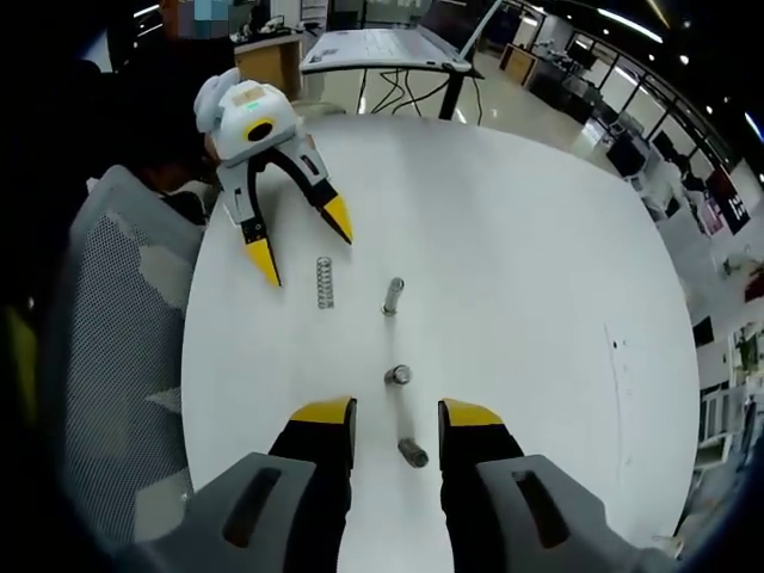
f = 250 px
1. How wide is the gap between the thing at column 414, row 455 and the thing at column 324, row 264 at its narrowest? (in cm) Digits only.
14.4
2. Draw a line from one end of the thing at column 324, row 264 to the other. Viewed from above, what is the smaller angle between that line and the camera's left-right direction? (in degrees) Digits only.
84
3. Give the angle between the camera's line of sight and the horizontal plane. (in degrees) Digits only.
65
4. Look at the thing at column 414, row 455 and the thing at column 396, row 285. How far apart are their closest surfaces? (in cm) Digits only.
11.8
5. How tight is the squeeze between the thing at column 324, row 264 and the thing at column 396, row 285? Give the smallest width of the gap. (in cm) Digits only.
5.0
